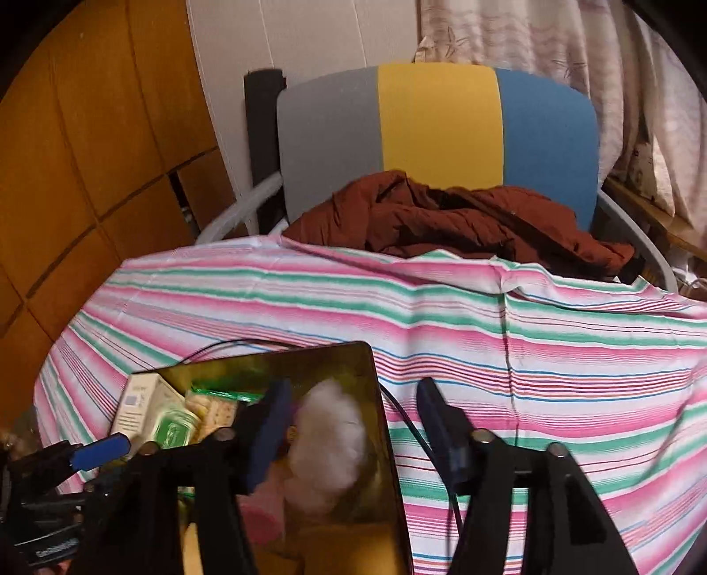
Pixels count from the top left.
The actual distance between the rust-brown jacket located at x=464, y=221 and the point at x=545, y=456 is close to 41.8 centimetres.
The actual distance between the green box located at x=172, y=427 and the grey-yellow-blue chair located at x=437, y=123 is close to 88.6 centimetres.
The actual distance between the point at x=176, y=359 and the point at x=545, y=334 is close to 44.8 centimetres.
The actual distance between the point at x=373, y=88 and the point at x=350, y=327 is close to 77.9 centimetres.
